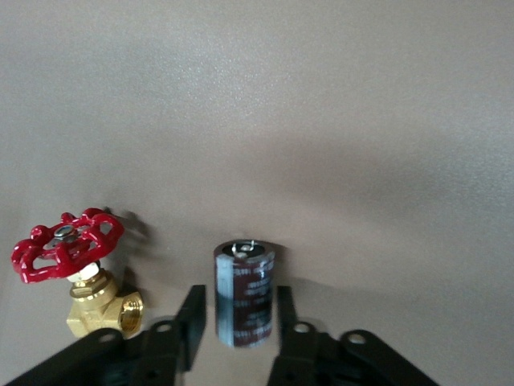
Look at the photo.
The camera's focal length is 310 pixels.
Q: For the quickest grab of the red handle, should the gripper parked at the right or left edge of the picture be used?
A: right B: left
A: B
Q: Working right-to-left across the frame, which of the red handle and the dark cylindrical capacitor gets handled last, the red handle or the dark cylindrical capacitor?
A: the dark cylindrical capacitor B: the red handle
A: B
